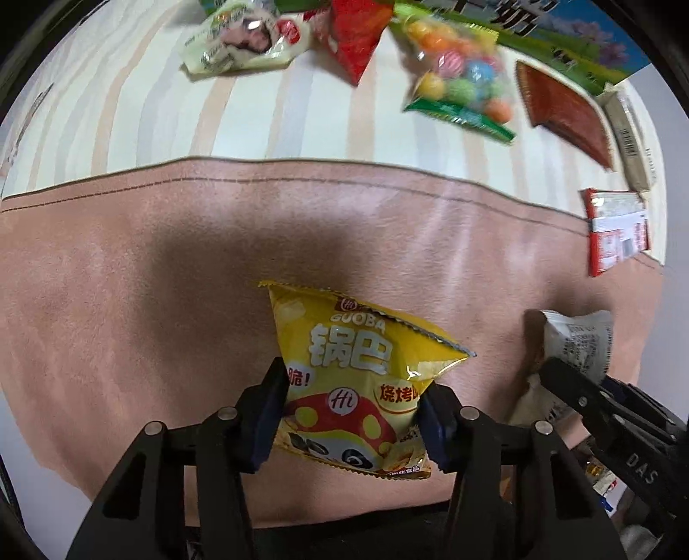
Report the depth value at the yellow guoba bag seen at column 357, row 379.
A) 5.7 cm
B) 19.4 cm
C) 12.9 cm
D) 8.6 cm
D) 8.6 cm
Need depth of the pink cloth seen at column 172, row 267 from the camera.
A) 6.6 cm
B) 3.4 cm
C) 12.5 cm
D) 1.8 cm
C) 12.5 cm
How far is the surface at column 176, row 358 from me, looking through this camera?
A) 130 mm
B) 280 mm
A) 130 mm
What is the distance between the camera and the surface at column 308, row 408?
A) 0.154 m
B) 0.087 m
B) 0.087 m
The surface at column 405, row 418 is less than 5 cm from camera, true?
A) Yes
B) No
B) No
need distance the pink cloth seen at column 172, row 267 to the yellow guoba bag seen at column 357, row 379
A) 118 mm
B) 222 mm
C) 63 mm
A) 118 mm
